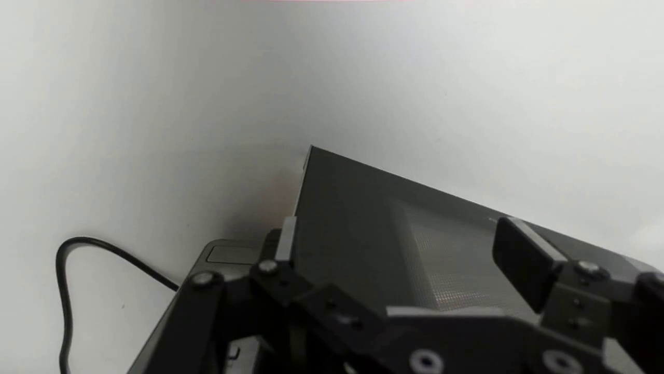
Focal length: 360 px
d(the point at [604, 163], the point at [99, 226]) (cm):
49.7
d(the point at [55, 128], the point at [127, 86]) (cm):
8.6
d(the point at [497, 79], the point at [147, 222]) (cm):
35.9
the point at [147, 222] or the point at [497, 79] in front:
point at [497, 79]
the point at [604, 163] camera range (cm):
32.5
